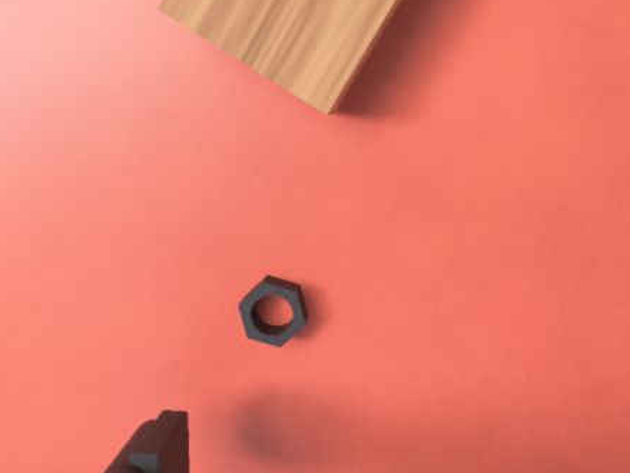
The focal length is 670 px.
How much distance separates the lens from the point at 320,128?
141mm

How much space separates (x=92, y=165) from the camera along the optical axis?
0.147 m

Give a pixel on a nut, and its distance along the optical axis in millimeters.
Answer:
(265,328), 147 millimeters

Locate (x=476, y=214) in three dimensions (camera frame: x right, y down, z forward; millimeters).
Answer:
(35, -5, 142)

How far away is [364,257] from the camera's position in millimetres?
146

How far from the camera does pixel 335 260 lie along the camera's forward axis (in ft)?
0.480

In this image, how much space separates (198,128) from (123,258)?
3.3 centimetres

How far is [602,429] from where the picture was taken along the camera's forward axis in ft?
0.487

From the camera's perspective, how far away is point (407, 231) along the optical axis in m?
0.144

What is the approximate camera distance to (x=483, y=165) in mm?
140

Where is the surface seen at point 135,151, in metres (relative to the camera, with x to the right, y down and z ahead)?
(-0.038, -0.018, 0.145)

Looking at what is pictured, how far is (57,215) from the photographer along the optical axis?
0.150 m
